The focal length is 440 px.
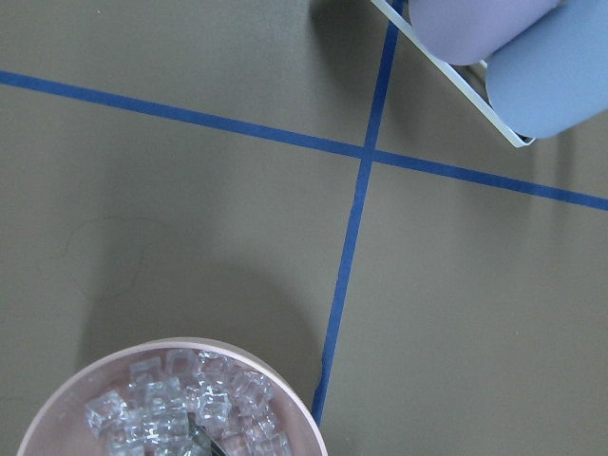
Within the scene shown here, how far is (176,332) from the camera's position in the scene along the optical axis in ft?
1.21

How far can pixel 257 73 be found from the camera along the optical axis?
365 mm

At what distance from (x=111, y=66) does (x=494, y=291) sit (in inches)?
14.78

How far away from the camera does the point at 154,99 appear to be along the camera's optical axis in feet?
1.18

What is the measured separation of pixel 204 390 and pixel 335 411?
0.12 m

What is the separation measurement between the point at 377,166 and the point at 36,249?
290mm

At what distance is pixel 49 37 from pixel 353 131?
0.26 m

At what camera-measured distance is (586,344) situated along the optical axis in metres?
0.40

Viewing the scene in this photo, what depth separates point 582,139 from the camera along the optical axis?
388 millimetres

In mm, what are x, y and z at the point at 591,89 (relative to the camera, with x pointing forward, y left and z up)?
(257, -168, 80)

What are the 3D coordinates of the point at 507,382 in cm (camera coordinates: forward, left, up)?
(39.2, -18.1, -13.9)

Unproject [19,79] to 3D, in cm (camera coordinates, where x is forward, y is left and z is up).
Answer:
(35.1, 22.9, 11.8)

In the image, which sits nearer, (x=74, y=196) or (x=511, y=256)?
(x=74, y=196)

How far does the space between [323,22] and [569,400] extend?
1.311ft

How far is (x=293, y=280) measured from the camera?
0.37 metres

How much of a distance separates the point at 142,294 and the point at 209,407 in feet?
0.35

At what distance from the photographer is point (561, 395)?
0.40 metres

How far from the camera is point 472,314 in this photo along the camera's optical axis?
0.39 m

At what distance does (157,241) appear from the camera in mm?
364
